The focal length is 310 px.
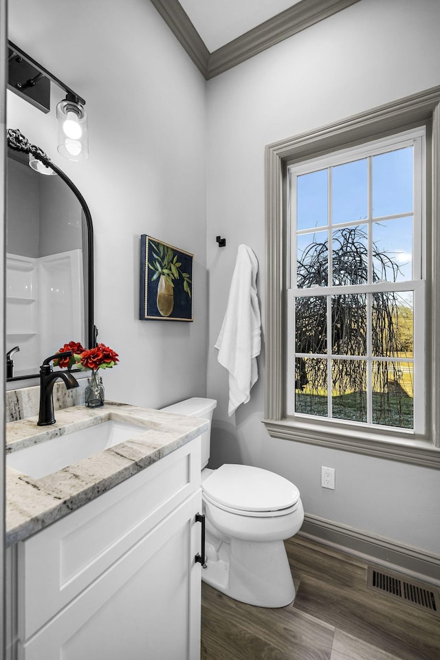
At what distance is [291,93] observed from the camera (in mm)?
1814

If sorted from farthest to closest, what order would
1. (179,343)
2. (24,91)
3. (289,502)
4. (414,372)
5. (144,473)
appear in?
1. (179,343)
2. (414,372)
3. (289,502)
4. (24,91)
5. (144,473)

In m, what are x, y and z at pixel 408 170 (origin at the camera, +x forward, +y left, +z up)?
(1.62, -0.97, 0.82)

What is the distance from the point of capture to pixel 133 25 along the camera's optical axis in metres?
1.53

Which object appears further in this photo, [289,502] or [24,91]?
[289,502]

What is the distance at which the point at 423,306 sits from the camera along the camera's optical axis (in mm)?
1554

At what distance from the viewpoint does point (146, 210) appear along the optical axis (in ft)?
5.27

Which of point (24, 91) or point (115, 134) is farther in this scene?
point (115, 134)

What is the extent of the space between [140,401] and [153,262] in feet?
2.33

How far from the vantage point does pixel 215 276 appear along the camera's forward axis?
2096 mm

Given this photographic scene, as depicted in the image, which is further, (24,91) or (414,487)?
(414,487)

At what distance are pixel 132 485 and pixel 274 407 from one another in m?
1.24

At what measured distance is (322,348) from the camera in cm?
182

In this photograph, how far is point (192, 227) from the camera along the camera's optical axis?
6.51 ft

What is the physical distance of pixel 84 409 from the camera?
1154 mm

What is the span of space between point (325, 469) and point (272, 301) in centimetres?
97

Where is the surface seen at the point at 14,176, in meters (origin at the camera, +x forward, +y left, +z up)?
(1.02, 0.67, 0.50)

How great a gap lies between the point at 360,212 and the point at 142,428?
5.20ft

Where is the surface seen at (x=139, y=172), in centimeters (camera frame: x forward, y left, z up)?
(156, 40, 78)

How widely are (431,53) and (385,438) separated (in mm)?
1842

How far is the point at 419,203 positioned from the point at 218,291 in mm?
1196

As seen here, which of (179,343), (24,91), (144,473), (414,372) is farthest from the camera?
(179,343)

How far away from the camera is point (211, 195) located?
6.93 feet
